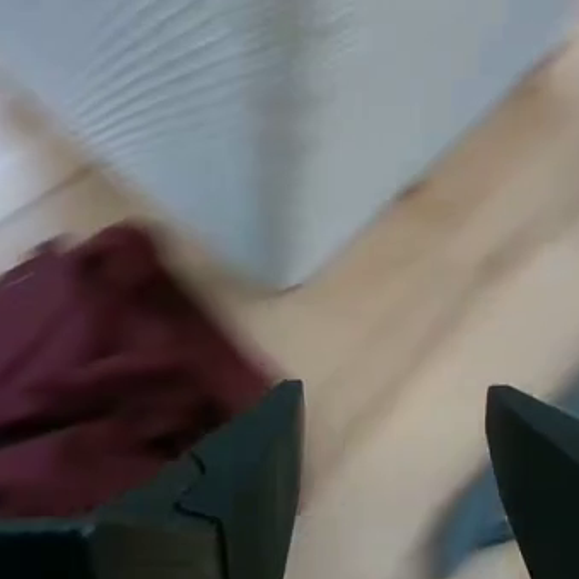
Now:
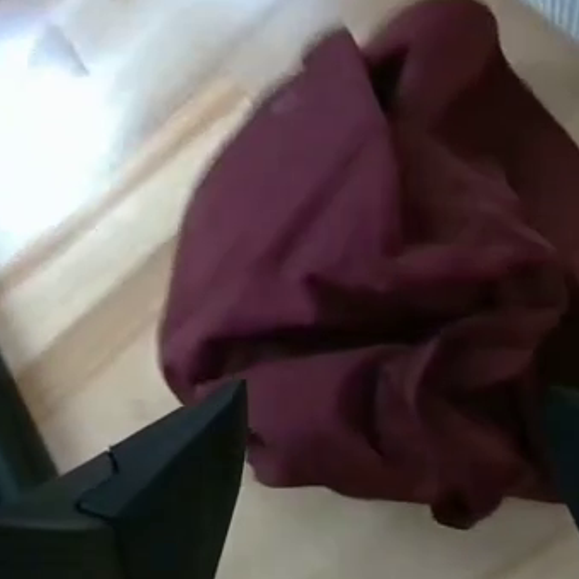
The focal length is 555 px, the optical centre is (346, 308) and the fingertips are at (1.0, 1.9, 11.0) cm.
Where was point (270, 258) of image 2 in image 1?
[2, 378]
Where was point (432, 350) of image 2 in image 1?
[115, 422]
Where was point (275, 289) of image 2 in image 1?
[5, 397]
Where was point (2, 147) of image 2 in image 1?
out of view
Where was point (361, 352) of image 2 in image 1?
[66, 430]
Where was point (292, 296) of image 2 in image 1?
[18, 400]
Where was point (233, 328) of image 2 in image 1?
out of view
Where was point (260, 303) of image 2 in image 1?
out of view
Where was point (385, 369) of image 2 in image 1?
[86, 437]
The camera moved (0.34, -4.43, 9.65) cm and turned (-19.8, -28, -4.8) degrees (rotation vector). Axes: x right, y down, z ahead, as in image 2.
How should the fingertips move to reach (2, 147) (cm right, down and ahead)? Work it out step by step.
In image 1: out of view, so can't triangulate
Depth by eye ≈ 26.3 cm
Right of the camera ≈ -16.5 cm
Down from the camera ≈ -7.7 cm
Offset = (right, down, depth) − fingertips = (-16.5, -7.7, 26.3) − (1.0, 1.9, 11.0) = (-17.5, -9.6, 15.3) cm
Is that point where the fingertips would close? no
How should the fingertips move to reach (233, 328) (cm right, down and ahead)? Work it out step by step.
In image 1: out of view, so can't triangulate
Depth by eye ≈ 15.1 cm
Right of the camera = (x − centre x) × depth / focal length = (233 − 346) × 15.1 / 555 = -3.1 cm
Down from the camera = (y − centre y) × depth / focal length = (328 − 308) × 15.1 / 555 = 0.5 cm
Offset = (right, down, depth) − fingertips = (-3.1, 0.5, 15.1) − (1.0, 1.9, 11.0) = (-4.1, -1.4, 4.1) cm
Is that point where the fingertips would close? no
